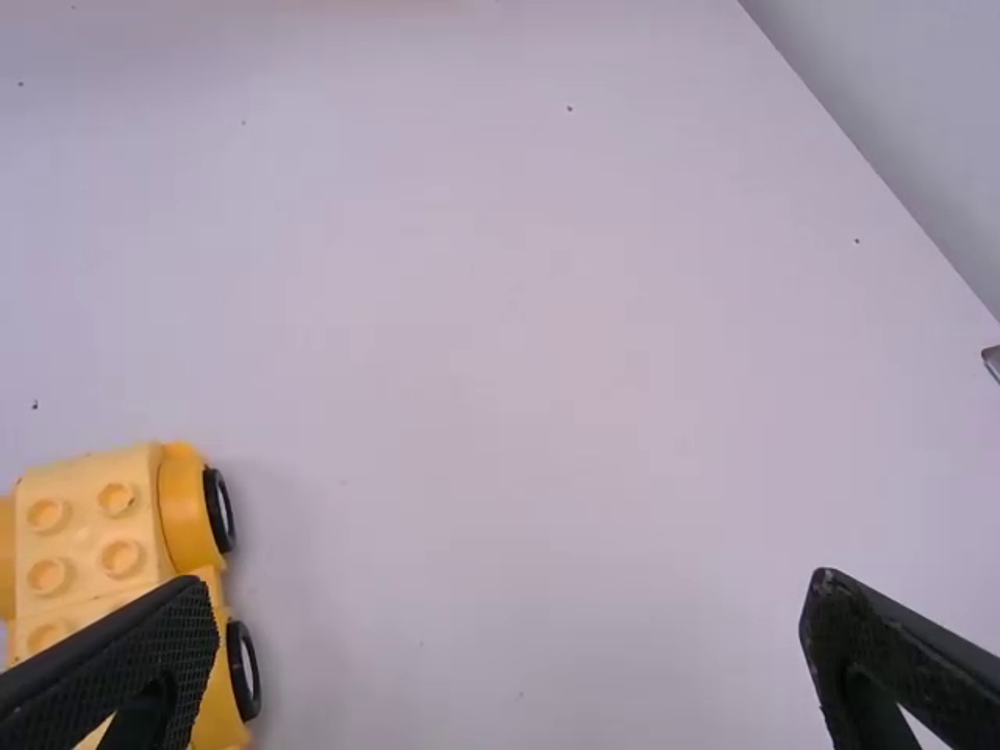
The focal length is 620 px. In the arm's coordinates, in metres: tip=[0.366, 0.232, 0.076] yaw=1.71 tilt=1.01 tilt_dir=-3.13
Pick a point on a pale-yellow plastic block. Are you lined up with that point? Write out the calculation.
Pale-yellow plastic block: at (88, 535)
Spot straight below the gripper: (436, 681)
Gap right in the image ≈ -0.096 m
Gap up in the image ≈ 0.030 m
Image right, in the arm's axes = (cos(yaw), sin(yaw)) = (cos(1.71), sin(1.71)) = (-0.139, 0.990)
Image up, in the arm's axes = (-sin(yaw), cos(yaw)) = (-0.990, -0.139)
Move = gap right * image right + gap up * image up = -0.096 * (-0.139, 0.990) + 0.030 * (-0.990, -0.139) = (-0.016, -0.099) m
Goal = tip + move = (0.366, 0.232) + (-0.016, -0.099) = (0.350, 0.133) m
Length of the move = sqrt((-0.016)^2 + (-0.099)^2) = 0.100 m
Lined up (within 0.02 m)? 0.100 >= 0.02, so no
